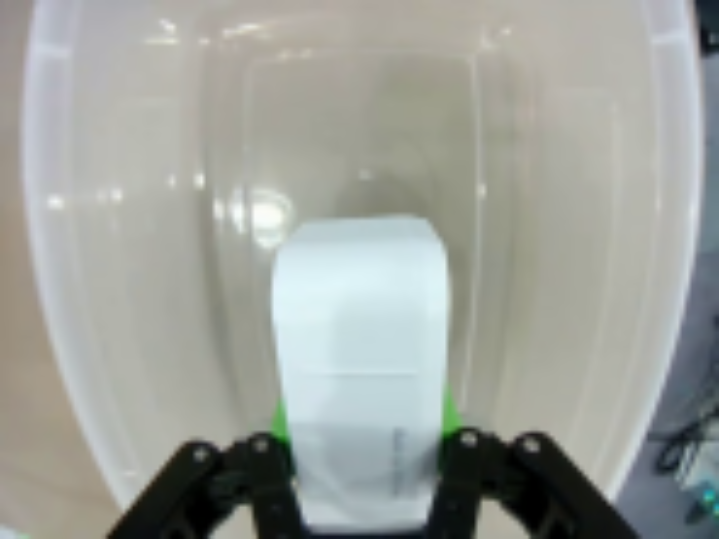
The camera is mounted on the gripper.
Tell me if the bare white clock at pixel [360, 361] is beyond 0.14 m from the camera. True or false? false
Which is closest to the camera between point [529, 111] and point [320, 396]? point [320, 396]
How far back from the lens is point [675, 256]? 0.11 m
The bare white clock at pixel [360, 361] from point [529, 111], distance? 0.16 m
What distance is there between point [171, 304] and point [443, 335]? 0.17 m
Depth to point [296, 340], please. 0.10 m
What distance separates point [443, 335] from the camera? 0.10 m
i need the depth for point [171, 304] 0.22 m
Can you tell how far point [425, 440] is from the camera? 0.11 m
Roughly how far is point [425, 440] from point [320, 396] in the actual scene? 0.03 m
